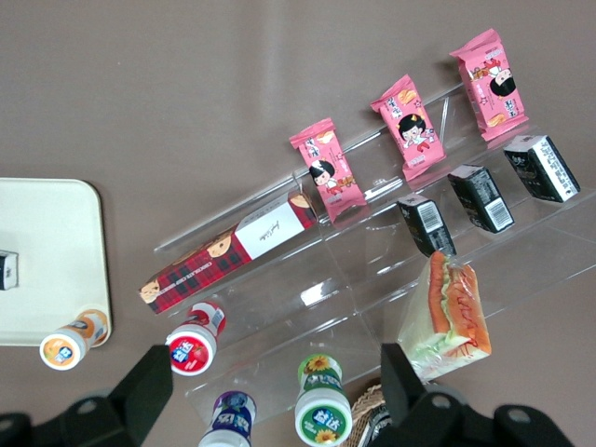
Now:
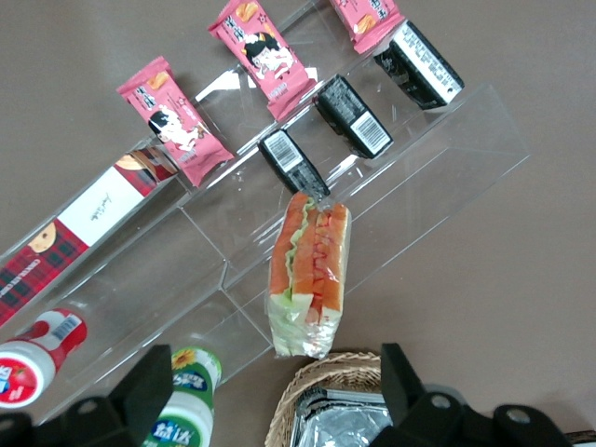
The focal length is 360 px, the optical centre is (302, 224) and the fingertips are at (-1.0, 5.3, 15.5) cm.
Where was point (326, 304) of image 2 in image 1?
[481, 347]
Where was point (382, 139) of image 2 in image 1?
[506, 220]
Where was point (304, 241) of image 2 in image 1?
[450, 293]
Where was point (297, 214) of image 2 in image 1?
[438, 269]
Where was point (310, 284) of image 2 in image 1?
[465, 330]
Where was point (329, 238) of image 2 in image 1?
[467, 294]
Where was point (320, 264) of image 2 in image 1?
[468, 314]
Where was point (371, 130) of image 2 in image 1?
[499, 212]
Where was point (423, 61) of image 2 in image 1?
[552, 167]
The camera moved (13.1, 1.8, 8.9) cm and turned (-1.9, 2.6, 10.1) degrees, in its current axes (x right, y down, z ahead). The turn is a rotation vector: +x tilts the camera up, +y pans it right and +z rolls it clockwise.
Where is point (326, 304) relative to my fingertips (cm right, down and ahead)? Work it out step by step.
Match in image 1: (481, 347)
Lens distortion: small
Without the rotation = (481, 347) rotated by (1.9, -2.6, -10.1) degrees = (477, 301)
Disparity in x = 477 - 326 = 151 px
Pixels from centre = 477 - 302 = 175 px
Depth = (focal length * move right - pixels from centre * move ahead) / disparity = (360 * 13.1 - 175 * 8.9) / 151 = (4716 - 1557.5) / 151 = 3158.5 / 151 = 20.9 cm
Right of the camera = (x - centre x) * depth / focal length = (326 - 302) * 20.9 / 360 = 1.4 cm
Down from the camera = (y - centre y) * depth / focal length = (304 - 224) * 20.9 / 360 = 4.6 cm
From the fingertips = (right, down, depth) - fingertips = (1.4, 4.6, 20.9) - (-1.0, 5.3, 15.5) = (2.4, -0.7, 5.4) cm
Between the fingers? no
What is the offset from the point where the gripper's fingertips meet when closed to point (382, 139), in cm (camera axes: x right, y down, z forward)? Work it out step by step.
Match in image 1: (506, 220)
Lens distortion: small
Without the rotation = (506, 220) rotated by (1.9, -2.6, -10.1) degrees = (481, 175)
Disparity in x = 481 - 382 = 99 px
Pixels from centre = 481 - 302 = 179 px
Depth = (focal length * move right - pixels from centre * move ahead) / disparity = (360 * 13.1 - 179 * 8.9) / 99 = (4716 - 1593.1) / 99 = 3122.9 / 99 = 31.5 cm
Right of the camera = (x - centre x) * depth / focal length = (382 - 302) * 31.5 / 360 = 7.0 cm
Down from the camera = (y - centre y) * depth / focal length = (139 - 224) * 31.5 / 360 = -7.4 cm
From the fingertips = (right, down, depth) - fingertips = (7.0, -7.4, 31.5) - (-1.0, 5.3, 15.5) = (8.0, -12.7, 16.0) cm
Between the fingers? no
